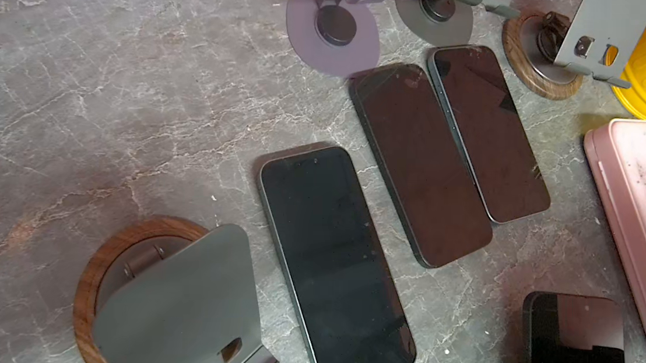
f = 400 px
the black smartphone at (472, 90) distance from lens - 34 centimeters.
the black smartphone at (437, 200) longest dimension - 15 centimeters.
